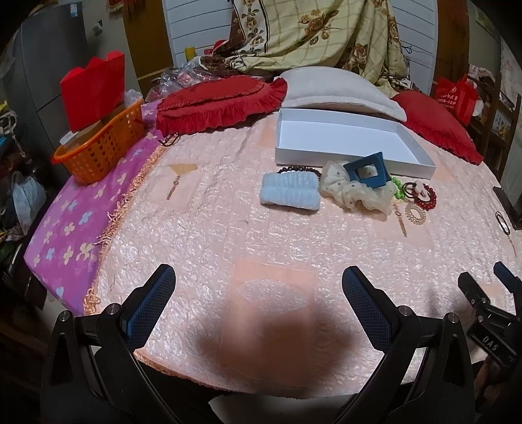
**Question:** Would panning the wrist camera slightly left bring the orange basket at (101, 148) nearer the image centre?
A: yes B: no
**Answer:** A: yes

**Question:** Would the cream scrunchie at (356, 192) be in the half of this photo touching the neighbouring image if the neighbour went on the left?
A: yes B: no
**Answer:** B: no

